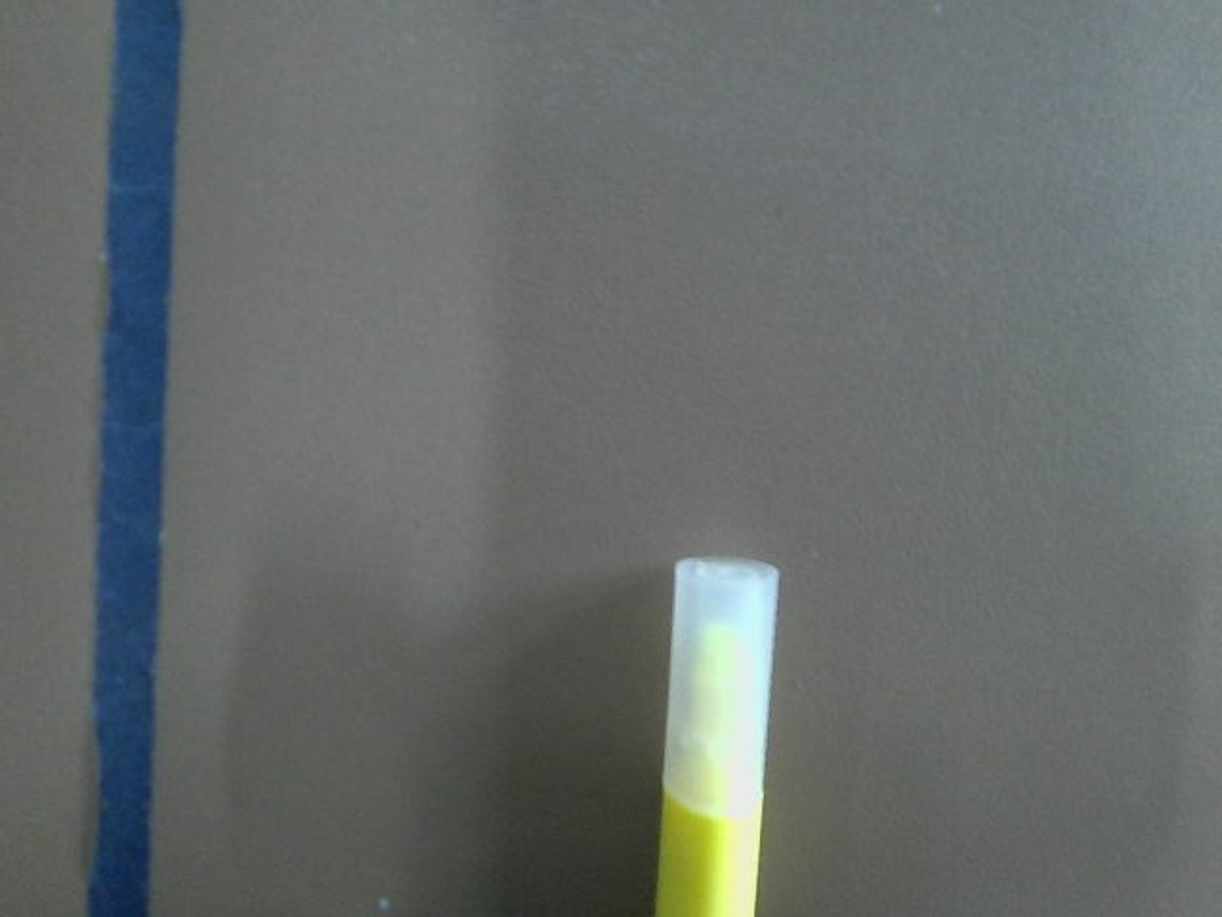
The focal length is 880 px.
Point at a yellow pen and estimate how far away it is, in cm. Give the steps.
Pixel: (722, 629)
Edge pixels: (667, 735), (764, 741)
Apparent size = √((764 - 667)² + (741 - 735)²) = 97 px
Actual size ≈ 1.5 cm
Depth = focal length × actual size / apparent size = 880 × 1.5 / 97 = 13.6 cm
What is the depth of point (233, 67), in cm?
13.2
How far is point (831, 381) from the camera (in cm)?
13.9
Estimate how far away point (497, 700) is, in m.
0.143
